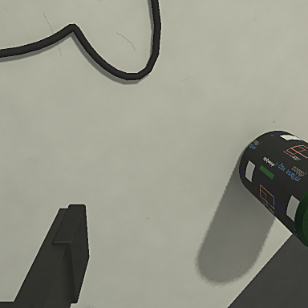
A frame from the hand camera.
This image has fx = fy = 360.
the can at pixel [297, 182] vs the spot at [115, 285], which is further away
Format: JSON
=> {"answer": "spot at [115, 285]"}
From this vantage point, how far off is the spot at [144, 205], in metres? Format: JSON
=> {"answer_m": 0.375}
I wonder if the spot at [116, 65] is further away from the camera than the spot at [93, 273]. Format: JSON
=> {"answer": false}
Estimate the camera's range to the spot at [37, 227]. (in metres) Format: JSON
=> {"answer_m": 0.357}
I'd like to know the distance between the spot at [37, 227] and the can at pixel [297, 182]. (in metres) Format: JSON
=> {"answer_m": 0.243}
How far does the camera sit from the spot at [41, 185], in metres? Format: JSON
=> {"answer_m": 0.342}
